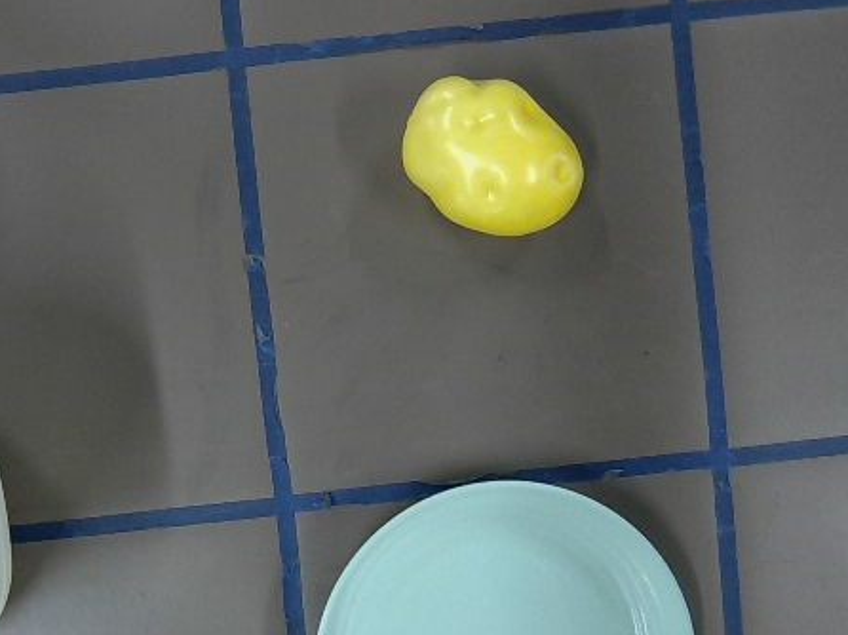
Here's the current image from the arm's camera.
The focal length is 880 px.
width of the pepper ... 0.091m
